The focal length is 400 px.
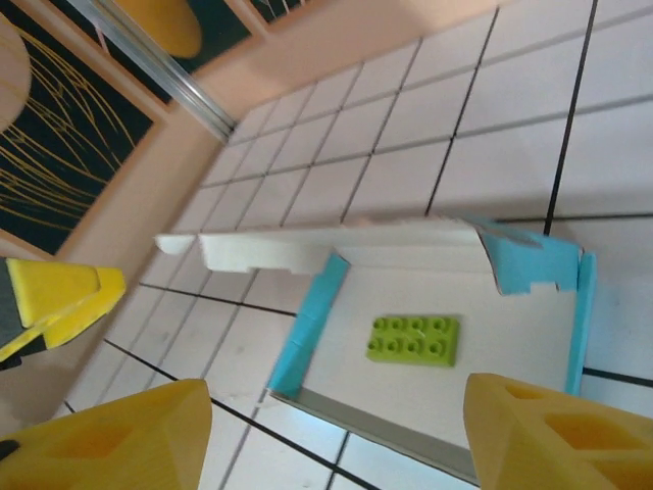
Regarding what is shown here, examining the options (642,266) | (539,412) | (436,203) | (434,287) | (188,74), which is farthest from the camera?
(188,74)

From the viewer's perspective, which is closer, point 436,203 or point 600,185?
point 600,185

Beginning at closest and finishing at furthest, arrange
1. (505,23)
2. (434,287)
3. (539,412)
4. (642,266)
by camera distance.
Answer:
(539,412) < (642,266) < (434,287) < (505,23)

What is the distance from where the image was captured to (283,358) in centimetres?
32.6

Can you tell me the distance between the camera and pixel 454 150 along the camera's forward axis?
1.216 ft

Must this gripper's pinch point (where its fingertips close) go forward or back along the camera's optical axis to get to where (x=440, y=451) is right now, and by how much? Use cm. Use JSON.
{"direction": "forward", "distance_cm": 14.2}

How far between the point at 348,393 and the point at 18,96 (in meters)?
0.70

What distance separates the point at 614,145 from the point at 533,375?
17.1 cm

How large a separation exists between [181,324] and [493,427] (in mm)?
487

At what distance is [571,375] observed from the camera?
212 mm

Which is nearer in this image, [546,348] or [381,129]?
[546,348]

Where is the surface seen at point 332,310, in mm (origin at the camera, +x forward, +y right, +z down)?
(355, 5, 54)

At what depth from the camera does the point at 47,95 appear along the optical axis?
660mm

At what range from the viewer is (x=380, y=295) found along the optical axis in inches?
13.02

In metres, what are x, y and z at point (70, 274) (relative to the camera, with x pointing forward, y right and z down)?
(0.211, -0.135, 0.013)

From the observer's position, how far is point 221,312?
46.5cm

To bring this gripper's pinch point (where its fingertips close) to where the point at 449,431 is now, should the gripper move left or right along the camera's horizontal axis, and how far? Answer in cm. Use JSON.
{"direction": "right", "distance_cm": 7.1}

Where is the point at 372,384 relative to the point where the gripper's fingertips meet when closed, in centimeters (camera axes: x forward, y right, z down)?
(19.6, 3.2, 6.3)

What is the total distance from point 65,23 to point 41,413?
65.4cm

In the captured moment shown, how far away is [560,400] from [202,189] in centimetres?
71.9

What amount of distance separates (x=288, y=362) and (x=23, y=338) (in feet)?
0.60

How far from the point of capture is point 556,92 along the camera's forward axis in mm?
333

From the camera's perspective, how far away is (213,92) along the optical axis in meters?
0.81

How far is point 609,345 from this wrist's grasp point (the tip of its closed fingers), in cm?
19.2

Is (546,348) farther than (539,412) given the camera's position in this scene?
Yes

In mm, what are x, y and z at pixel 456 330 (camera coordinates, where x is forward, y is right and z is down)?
(266, 86, 54)

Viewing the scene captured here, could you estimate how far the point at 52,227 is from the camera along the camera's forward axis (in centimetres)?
66.7
